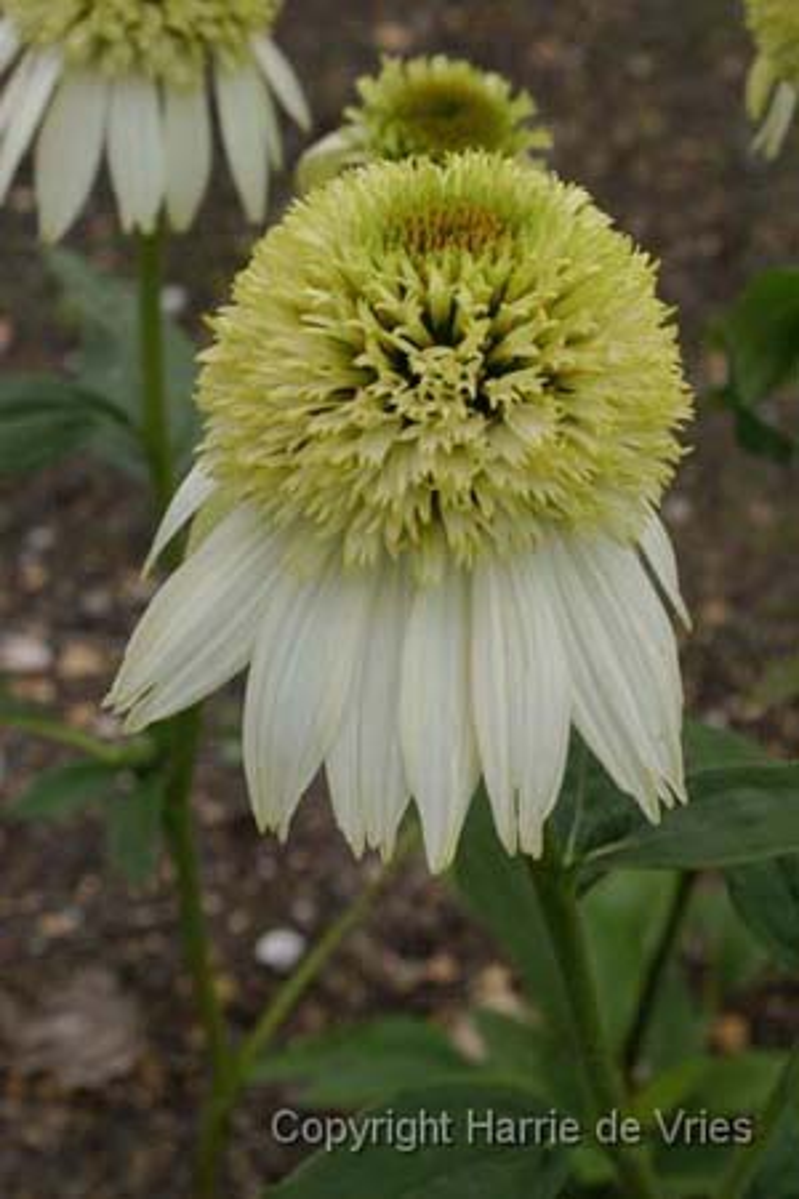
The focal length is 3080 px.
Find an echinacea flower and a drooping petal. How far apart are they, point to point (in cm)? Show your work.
Echinacea flower: pixel (432, 507), depth ≈ 32.5 cm
Drooping petal: pixel (518, 696), depth ≈ 31.5 cm
Difference across the image ≈ 2.1 cm
Depth difference = 32.5 − 31.5 = 1.0 cm
Distance = √(difference across the image² + depth difference²) = √(2.1² + 1.0²) = 2.3 cm
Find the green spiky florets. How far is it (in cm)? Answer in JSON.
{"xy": [446, 369], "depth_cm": 32.3}
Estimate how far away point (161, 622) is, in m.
0.328
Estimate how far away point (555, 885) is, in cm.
34.5
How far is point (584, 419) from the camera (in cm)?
32.6
